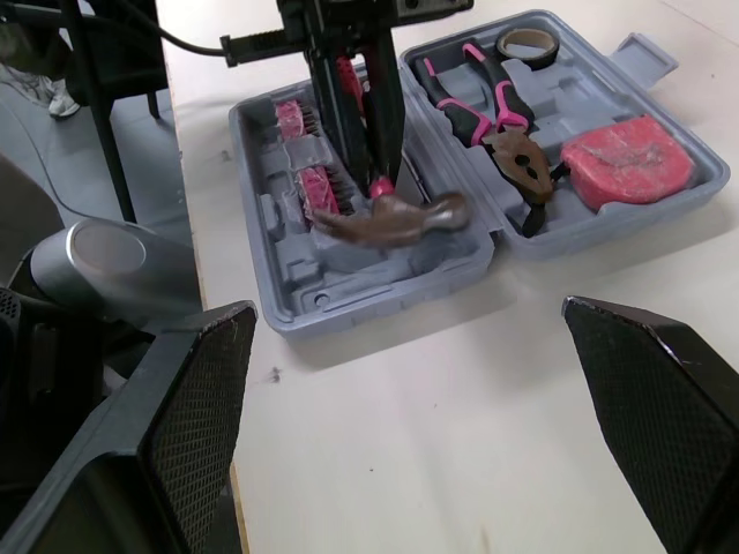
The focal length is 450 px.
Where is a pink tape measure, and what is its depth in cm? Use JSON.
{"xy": [631, 157], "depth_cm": 24.1}
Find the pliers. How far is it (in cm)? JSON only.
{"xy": [504, 115], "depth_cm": 27.7}
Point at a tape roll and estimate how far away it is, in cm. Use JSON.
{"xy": [532, 47], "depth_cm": 33.3}
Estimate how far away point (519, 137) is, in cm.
27.0
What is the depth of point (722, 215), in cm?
23.4
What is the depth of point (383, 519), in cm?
18.6
